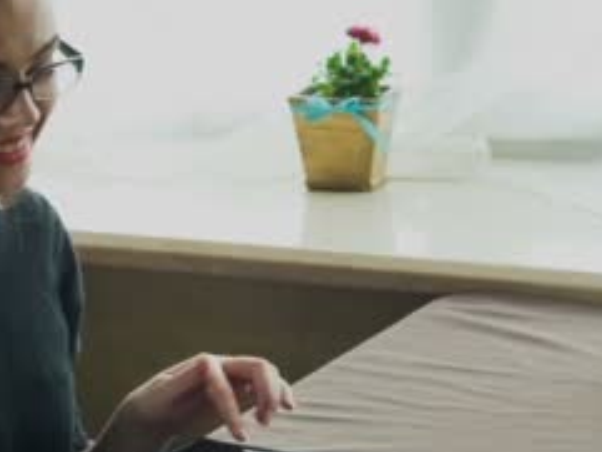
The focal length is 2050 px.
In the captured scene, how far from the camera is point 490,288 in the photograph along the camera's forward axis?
213 centimetres

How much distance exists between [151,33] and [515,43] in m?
0.48

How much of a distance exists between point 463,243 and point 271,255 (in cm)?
21

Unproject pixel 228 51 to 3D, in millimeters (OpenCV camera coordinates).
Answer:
(-92, -222, 2616)

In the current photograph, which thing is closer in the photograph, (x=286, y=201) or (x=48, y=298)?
(x=48, y=298)

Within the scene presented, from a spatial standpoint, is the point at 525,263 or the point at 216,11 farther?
the point at 216,11

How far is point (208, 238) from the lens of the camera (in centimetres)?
229

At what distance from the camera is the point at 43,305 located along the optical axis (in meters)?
1.80

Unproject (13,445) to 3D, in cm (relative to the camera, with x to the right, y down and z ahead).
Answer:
(-24, 19, 173)

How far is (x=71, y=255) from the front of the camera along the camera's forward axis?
1898mm

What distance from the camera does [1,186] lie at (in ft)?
5.31

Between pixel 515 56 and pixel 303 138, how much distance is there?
275 millimetres

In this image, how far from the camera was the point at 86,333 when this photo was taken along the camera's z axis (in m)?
2.43

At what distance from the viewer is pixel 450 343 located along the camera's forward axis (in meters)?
1.94

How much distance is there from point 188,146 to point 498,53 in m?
0.43

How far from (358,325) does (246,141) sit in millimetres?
415

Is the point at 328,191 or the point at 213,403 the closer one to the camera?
the point at 213,403

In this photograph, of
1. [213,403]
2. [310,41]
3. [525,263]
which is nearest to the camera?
[213,403]

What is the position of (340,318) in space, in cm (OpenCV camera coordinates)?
(4, 10, 227)

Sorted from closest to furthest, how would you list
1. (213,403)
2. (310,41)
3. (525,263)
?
(213,403) < (525,263) < (310,41)

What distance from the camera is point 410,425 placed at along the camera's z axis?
5.59ft

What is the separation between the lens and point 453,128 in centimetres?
251

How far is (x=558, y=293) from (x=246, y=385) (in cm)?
49
